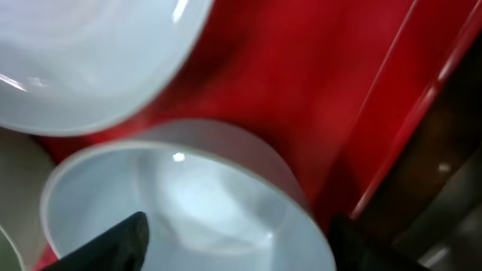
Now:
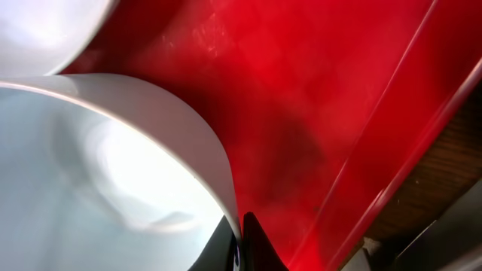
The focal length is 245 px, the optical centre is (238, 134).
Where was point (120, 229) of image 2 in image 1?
hidden
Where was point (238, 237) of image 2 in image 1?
on the gripper
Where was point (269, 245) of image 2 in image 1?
on the gripper
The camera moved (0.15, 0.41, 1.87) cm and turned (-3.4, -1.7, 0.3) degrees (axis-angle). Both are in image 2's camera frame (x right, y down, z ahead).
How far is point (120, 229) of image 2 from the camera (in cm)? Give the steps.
In image 1: hidden, so can't triangulate
Depth ≈ 13.8 cm
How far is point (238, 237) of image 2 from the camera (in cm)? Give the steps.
In image 1: it moves with the camera, so can't triangulate
Depth ≈ 7.6 cm
